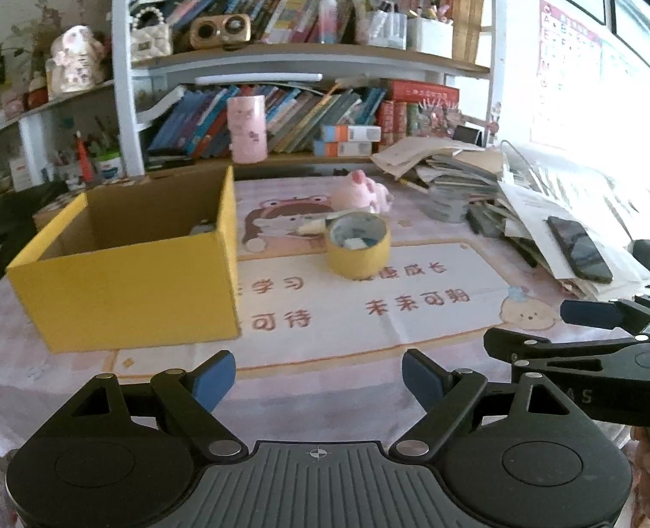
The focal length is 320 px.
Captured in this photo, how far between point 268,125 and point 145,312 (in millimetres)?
640

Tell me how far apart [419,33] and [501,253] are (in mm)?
559

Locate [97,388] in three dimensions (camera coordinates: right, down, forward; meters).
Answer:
(-0.067, 0.036, 0.071)

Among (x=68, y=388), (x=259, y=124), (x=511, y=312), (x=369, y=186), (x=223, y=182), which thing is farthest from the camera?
(x=259, y=124)

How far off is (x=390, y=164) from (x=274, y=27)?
45.6 centimetres

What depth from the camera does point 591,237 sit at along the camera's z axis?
16.26 inches

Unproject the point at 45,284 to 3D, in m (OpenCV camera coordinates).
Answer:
(-0.266, 0.016, 0.217)

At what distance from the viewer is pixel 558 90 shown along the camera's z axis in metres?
0.971

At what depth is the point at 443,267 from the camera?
16.90 inches

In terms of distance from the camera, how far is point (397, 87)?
0.776m

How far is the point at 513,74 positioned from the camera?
36.86 inches

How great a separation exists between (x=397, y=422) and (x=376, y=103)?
779 millimetres

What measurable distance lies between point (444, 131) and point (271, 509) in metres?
0.912

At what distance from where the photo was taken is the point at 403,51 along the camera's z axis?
630mm

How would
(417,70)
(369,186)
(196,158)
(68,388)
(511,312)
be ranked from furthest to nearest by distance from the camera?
(417,70) > (196,158) > (369,186) > (511,312) > (68,388)

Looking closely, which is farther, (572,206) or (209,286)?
(572,206)

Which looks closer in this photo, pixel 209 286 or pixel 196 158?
pixel 209 286

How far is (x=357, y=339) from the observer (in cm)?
31.1

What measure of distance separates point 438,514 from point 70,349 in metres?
0.379

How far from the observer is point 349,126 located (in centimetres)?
74.3

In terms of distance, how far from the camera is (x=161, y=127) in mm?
710

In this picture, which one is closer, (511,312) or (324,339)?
(324,339)

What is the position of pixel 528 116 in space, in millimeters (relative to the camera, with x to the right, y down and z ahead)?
(854, -628, 1039)
